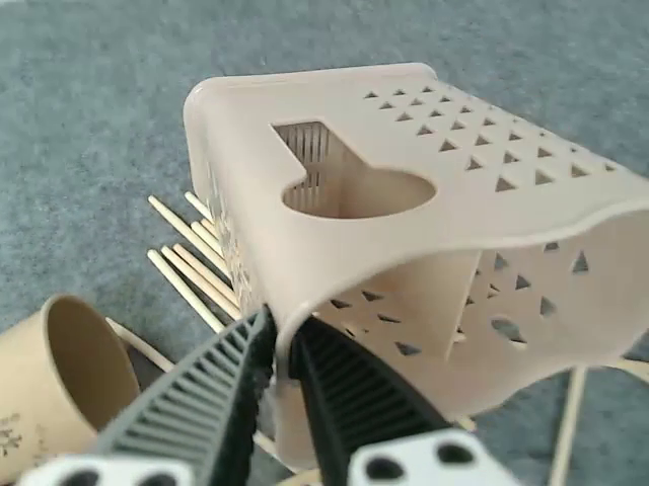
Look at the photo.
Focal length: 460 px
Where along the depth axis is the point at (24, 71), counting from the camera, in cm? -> 30.2 centimetres
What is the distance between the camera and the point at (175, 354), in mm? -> 243 millimetres
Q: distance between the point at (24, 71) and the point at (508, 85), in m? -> 0.329 metres
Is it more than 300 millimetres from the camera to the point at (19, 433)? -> No
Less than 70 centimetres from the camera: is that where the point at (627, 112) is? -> Yes
